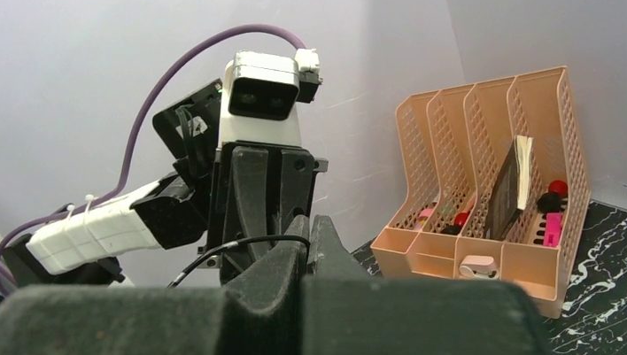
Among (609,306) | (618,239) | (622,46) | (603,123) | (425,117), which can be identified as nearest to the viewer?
(609,306)

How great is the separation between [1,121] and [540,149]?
949mm

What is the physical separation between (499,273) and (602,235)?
22.3 cm

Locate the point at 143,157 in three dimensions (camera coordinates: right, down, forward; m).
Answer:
(-0.316, -0.038, 0.728)

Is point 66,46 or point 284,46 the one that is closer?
point 66,46

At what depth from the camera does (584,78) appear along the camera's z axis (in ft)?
2.217

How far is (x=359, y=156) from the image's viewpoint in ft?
2.961

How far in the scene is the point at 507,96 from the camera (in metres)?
0.666

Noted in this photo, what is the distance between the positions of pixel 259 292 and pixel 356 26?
0.822 m

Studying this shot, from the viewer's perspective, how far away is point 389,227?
78.3cm

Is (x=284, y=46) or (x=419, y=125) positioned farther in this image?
(x=419, y=125)

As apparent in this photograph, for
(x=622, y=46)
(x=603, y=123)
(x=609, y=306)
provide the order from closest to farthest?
(x=609, y=306) < (x=622, y=46) < (x=603, y=123)

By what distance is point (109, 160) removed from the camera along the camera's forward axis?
2.343ft

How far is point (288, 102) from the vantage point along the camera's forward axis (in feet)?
0.852

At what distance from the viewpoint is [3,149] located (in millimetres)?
652

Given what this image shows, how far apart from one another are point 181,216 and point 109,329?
1.129 feet

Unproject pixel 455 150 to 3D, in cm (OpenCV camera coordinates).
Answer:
(32.0, -6.0, 84.8)

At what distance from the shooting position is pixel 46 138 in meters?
0.670

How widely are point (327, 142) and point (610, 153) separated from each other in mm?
561

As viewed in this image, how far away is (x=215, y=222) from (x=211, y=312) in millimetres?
241

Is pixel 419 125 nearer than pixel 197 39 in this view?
No

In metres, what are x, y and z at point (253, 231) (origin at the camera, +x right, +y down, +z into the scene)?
(-0.036, 0.033, 0.238)

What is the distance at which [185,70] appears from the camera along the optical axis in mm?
714
